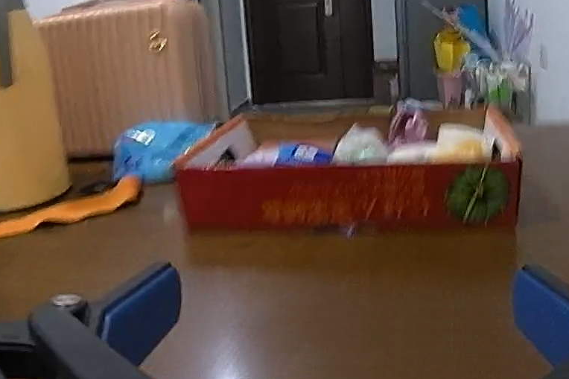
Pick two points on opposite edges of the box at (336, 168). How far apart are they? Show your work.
Physical span ≈ 31.5 cm
Edge pixels: (176, 169), (521, 168)
Apparent span = √((521 - 176)² + (169 - 168)²) = 345 px
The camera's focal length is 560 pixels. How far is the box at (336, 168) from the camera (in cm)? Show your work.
Distance from the camera = focal length × physical span / apparent span = 560 × 31.5 / 345 = 51.1 cm
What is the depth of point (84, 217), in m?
0.567
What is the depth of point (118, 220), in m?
0.563
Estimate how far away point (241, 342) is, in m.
0.341
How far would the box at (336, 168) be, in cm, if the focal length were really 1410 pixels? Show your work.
Distance from the camera = focal length × physical span / apparent span = 1410 × 31.5 / 345 = 128.7 cm
